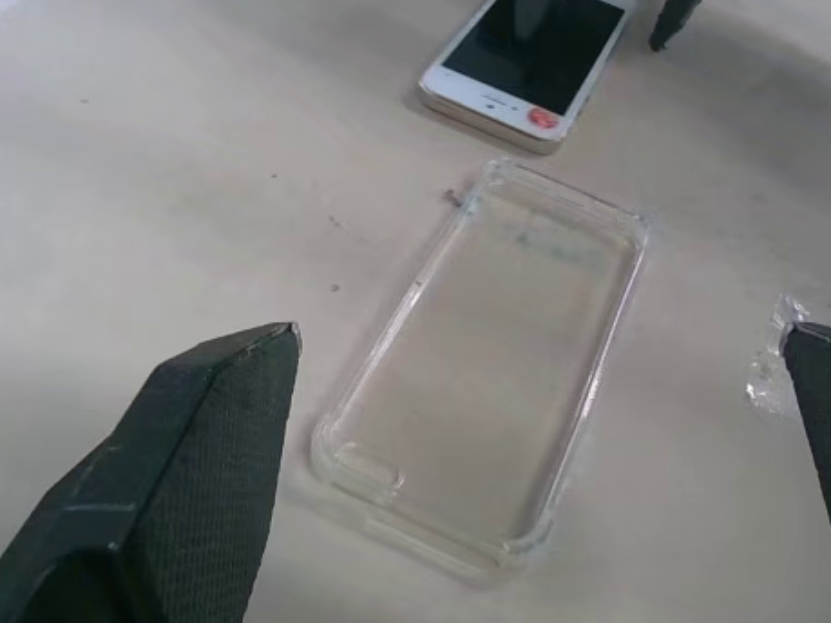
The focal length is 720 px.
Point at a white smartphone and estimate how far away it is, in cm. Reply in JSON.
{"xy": [513, 76], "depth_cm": 25.1}
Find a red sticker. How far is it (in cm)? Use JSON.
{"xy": [538, 115], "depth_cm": 24.0}
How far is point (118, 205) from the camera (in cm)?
18.4
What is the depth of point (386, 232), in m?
0.197
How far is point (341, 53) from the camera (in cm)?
24.0
